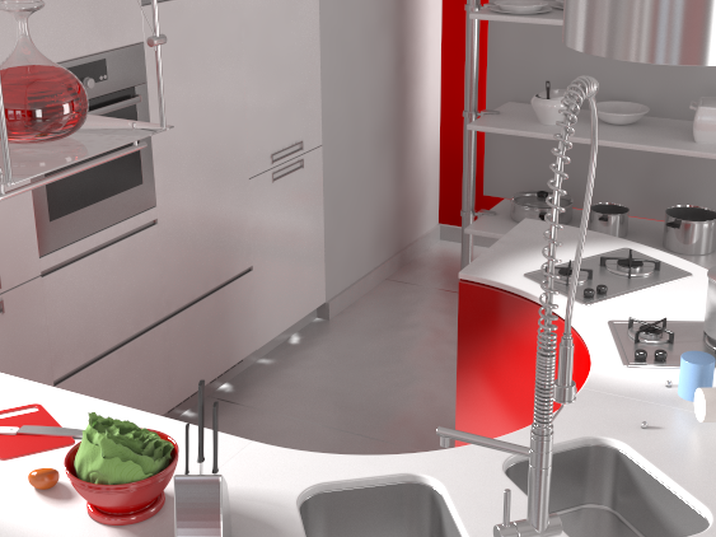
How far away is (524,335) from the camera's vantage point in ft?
11.4

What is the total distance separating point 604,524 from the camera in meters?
2.59

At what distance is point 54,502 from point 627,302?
1766 mm

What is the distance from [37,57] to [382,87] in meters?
3.52

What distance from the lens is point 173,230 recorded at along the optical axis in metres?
4.22

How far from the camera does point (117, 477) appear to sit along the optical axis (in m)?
2.22

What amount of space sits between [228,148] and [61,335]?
3.55 ft

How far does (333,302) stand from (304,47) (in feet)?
4.14

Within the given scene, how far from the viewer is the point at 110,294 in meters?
3.96

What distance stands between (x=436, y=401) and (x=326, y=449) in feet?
1.91

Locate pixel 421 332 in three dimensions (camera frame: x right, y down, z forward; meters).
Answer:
(0.30, 0.30, 5.27)

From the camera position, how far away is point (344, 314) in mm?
5472

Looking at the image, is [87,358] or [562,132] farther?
[87,358]

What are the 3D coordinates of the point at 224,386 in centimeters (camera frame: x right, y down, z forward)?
(-56, 50, 479)

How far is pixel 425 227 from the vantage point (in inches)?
248

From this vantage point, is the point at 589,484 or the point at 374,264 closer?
the point at 589,484

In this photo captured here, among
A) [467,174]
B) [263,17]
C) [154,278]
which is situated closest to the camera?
[154,278]

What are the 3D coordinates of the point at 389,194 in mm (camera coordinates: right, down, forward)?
(165, -385, 5821)

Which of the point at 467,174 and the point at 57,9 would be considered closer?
the point at 57,9

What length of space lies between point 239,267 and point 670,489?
257 cm

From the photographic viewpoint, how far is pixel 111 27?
3.73 meters

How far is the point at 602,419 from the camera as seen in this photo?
267 centimetres

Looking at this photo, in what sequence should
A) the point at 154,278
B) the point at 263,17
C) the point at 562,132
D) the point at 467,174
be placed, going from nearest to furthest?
the point at 562,132, the point at 154,278, the point at 263,17, the point at 467,174
